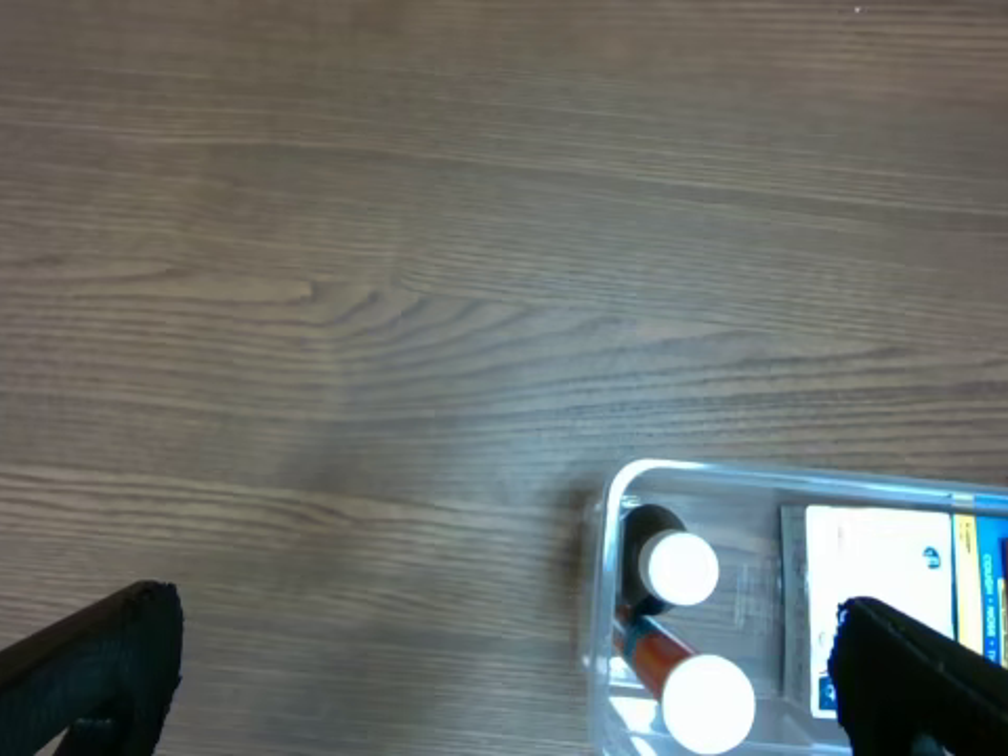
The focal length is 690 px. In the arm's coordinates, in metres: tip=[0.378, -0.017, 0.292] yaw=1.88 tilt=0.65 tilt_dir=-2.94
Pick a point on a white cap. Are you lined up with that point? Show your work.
White cap: pixel (708, 691)
Spot straight below the gripper: (460, 540)
Offset right in the picture ~ 0.089 m
Offset up in the picture ~ -0.048 m
Picture right, in the arm's axes = (cos(yaw), sin(yaw)) = (cos(1.88), sin(1.88)) = (-0.304, 0.953)
Picture up, in the arm's axes = (-sin(yaw), cos(yaw)) = (-0.953, -0.304)
Move = offset right * picture right + offset up * picture up = 0.089 * (-0.304, 0.953) + (-0.048) * (-0.953, -0.304) = (0.019, 0.099) m
Goal = tip + move = (0.378, -0.017) + (0.019, 0.099) = (0.397, 0.082) m
Distance to move = sqrt(0.019**2 + 0.099**2) = 0.101 m
Lined up (within 0.02 m)? 0.101 >= 0.02, so no
